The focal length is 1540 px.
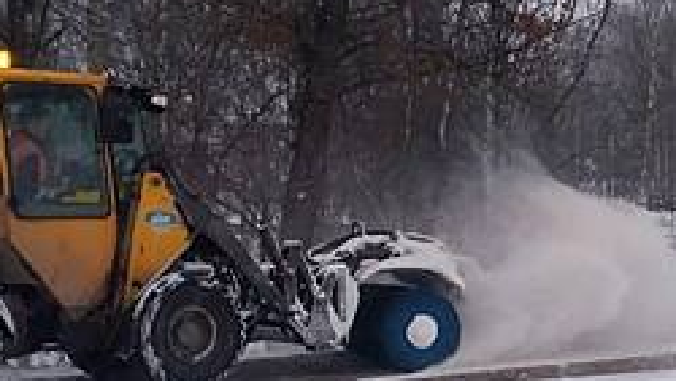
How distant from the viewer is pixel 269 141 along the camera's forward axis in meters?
19.3

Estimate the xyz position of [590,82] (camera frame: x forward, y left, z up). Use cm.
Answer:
(3256, -539, 231)

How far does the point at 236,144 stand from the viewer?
18.8 m

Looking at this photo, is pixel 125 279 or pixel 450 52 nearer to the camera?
pixel 125 279

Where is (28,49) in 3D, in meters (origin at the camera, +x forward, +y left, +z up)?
(16.66, 3.29, 1.50)

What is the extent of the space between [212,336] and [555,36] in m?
9.49

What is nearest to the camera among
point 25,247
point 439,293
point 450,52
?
point 25,247

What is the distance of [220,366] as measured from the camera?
39.1 feet

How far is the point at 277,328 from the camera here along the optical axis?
12.8 meters

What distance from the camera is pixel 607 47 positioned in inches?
1675

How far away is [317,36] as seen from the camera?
1845 centimetres

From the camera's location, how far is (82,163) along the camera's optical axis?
11.5 meters

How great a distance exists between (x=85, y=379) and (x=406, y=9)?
307 inches

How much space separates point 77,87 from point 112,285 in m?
1.51

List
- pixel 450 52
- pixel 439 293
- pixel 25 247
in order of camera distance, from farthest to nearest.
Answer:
pixel 450 52 > pixel 439 293 > pixel 25 247

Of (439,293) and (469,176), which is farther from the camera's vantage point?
(469,176)

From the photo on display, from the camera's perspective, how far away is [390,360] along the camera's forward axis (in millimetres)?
13073

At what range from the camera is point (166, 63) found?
60.5 ft

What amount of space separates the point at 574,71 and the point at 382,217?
247 inches

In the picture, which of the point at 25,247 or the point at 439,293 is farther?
the point at 439,293

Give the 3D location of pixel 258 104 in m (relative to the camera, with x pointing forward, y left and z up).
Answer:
(18.87, 0.97, 1.05)

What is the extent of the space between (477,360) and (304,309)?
1.73m

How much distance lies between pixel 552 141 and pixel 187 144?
980cm
